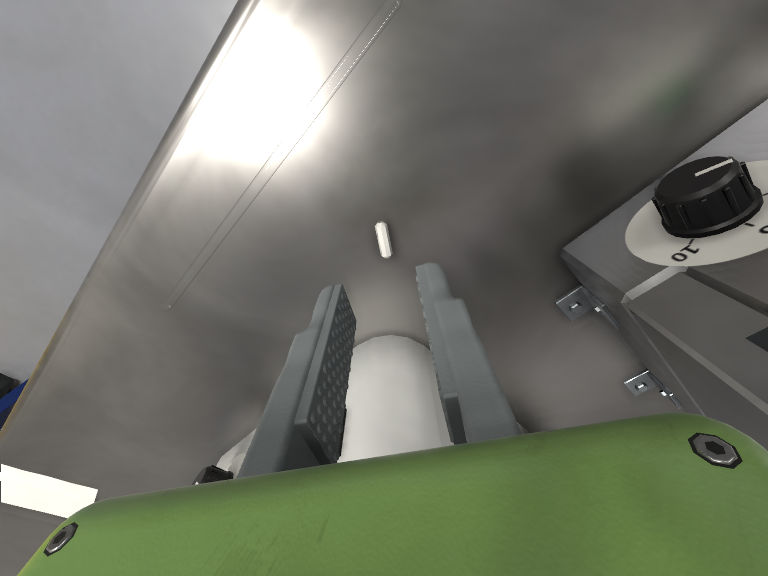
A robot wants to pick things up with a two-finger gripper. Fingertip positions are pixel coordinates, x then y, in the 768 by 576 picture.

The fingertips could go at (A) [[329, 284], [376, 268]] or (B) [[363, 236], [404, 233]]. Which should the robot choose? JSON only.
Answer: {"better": "B", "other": "misses"}

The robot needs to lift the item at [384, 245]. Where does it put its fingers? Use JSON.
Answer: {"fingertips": [[362, 245], [406, 232]]}

